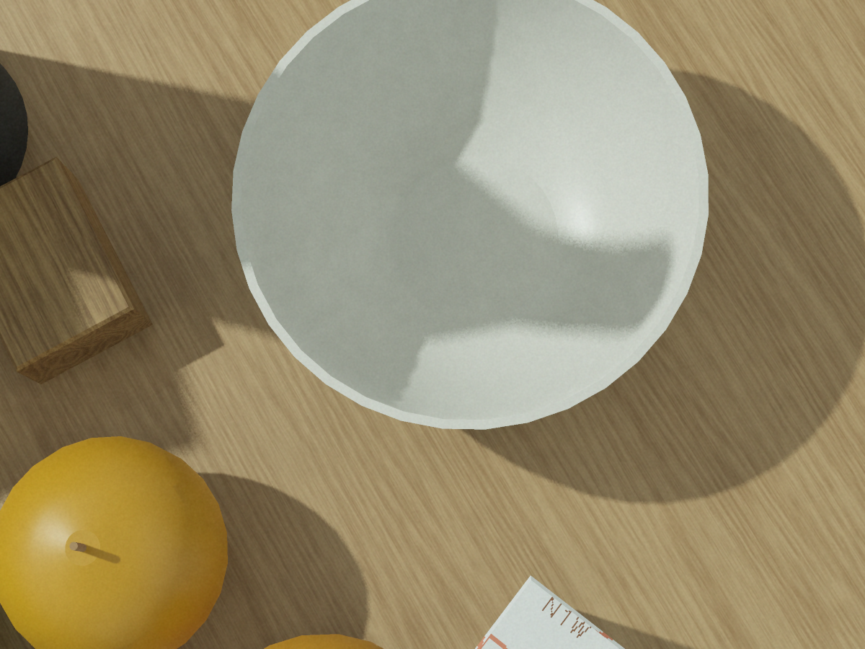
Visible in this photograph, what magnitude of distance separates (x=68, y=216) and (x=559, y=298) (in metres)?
0.172

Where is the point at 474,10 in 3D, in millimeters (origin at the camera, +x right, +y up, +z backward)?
(14, 106, -542)

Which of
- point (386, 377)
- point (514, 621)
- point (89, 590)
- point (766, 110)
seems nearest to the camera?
point (514, 621)

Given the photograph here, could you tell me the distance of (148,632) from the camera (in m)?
0.498

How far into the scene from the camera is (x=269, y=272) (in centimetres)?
52.8

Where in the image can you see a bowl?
[470,205]

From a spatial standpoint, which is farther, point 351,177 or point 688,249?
point 351,177

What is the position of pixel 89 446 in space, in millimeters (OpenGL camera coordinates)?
(-110, -39, -514)

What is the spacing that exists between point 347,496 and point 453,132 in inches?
5.31

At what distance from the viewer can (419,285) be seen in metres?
0.567

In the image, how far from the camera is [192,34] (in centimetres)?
59.3

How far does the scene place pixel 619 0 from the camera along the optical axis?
1.927ft

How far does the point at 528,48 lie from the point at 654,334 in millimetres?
118

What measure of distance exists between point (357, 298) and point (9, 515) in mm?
139

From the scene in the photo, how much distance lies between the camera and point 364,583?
55.3cm

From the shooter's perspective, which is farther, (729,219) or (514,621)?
(729,219)

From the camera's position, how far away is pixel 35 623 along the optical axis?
49.7 cm

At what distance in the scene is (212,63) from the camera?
59.1 cm
